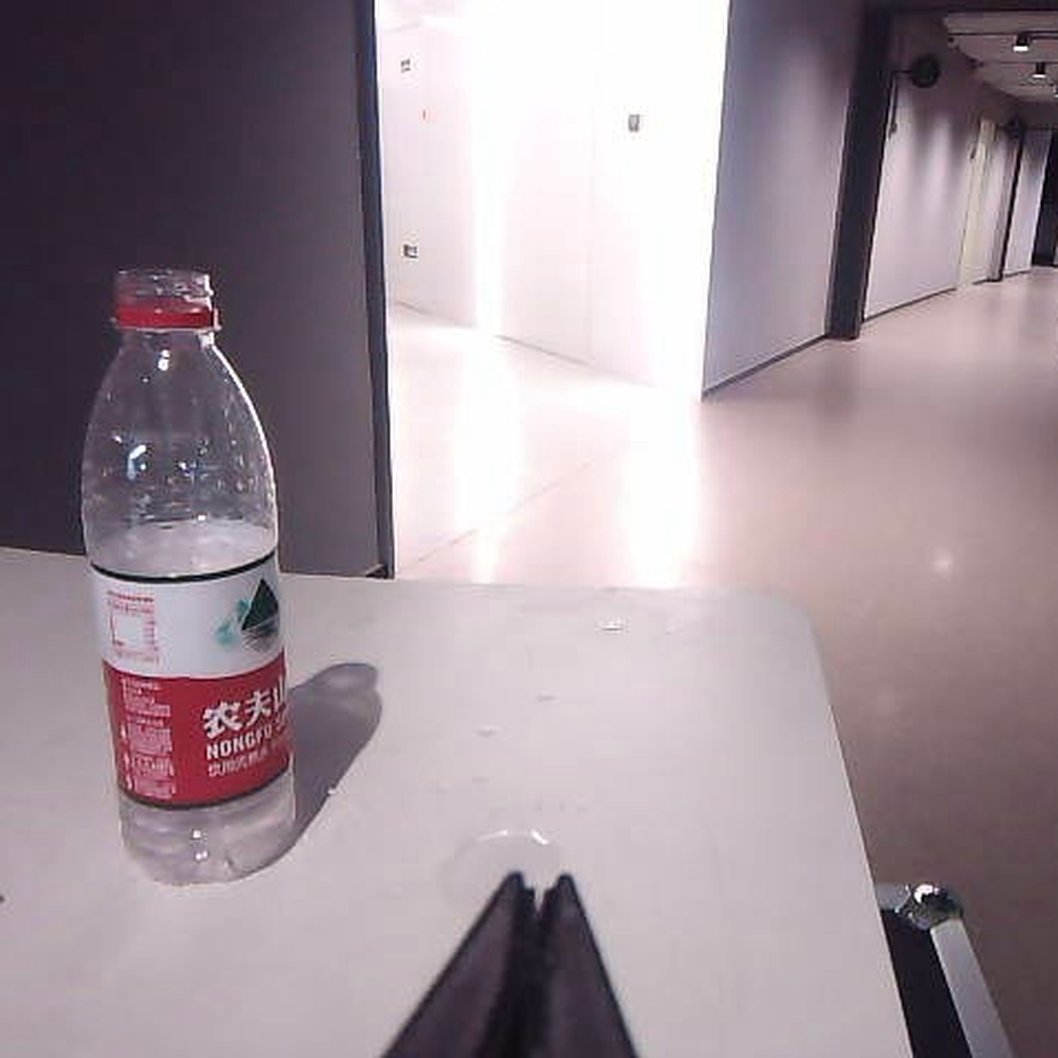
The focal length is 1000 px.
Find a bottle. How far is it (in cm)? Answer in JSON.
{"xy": [177, 472], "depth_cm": 34.7}
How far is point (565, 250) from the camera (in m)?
5.515
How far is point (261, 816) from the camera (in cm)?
39.8
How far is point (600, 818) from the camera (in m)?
0.447
